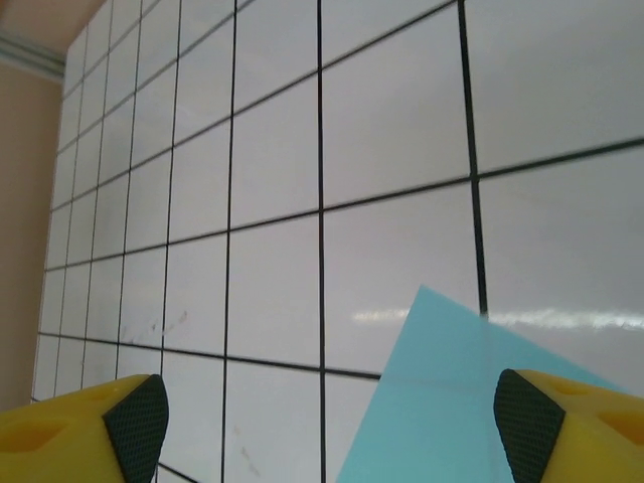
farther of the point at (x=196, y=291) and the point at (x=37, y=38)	The point at (x=37, y=38).
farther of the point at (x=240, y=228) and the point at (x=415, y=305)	The point at (x=240, y=228).
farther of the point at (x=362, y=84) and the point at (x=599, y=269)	The point at (x=362, y=84).
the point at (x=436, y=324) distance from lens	199 mm.
